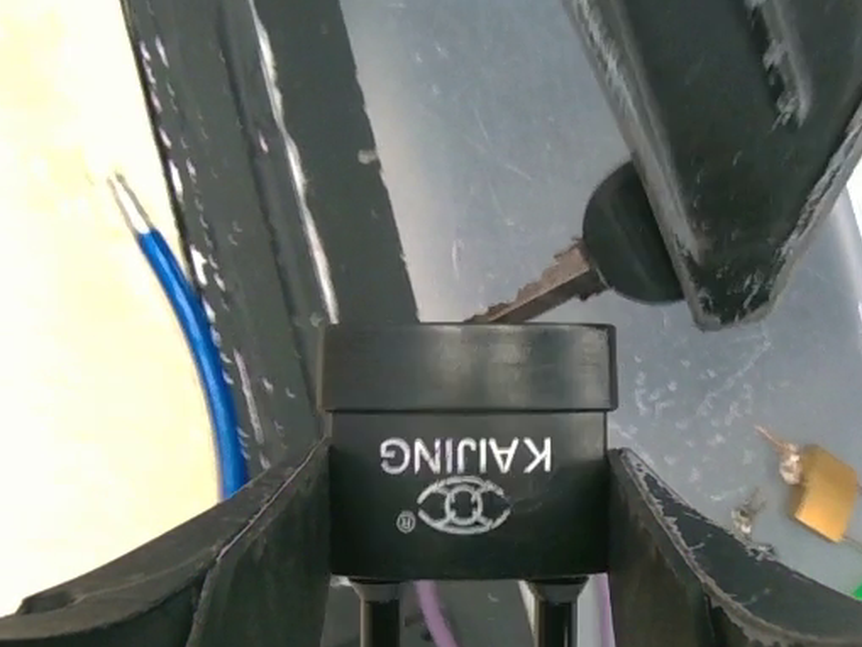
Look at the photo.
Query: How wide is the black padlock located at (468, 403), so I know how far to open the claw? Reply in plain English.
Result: The span of the black padlock located at (468, 403) from edge to edge is 1.9 inches.
